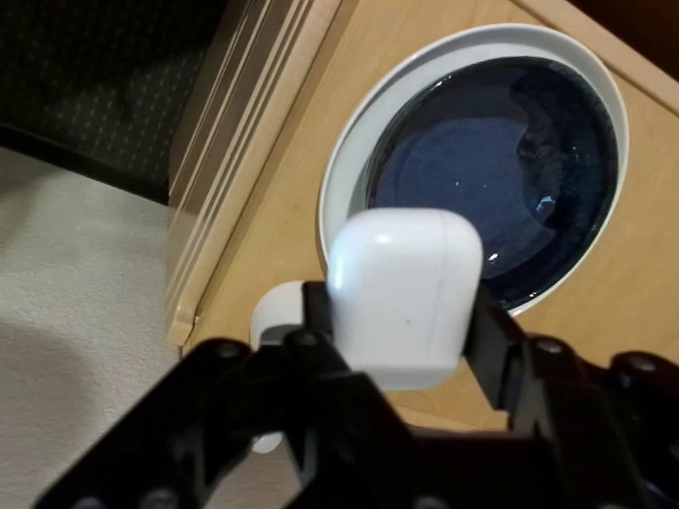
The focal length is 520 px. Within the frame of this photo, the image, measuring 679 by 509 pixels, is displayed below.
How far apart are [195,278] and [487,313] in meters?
0.35

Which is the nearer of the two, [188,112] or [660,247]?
[660,247]

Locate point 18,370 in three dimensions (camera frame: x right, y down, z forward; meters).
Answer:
(-0.324, 0.117, 0.507)

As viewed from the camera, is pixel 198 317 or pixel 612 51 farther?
pixel 198 317

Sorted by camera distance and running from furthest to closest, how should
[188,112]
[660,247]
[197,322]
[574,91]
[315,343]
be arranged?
[188,112]
[660,247]
[197,322]
[574,91]
[315,343]

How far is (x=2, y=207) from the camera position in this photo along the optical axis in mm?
748

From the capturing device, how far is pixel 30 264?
0.66 metres

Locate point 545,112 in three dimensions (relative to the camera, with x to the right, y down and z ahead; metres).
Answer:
(0.153, -0.107, 0.398)

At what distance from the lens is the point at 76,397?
51.7 cm

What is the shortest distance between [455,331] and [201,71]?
0.97 metres

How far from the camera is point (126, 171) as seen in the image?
1.08 m

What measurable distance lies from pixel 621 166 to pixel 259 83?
30.7cm

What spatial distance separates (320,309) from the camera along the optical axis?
0.14 m

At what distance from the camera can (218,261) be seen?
1.490 ft

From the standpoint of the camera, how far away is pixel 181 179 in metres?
0.74

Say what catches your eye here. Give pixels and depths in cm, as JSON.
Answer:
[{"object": "dark blue glossy bowl", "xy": [472, 162], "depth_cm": 41.3}]

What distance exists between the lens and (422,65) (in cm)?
36.8

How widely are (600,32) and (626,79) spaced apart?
0.05 m
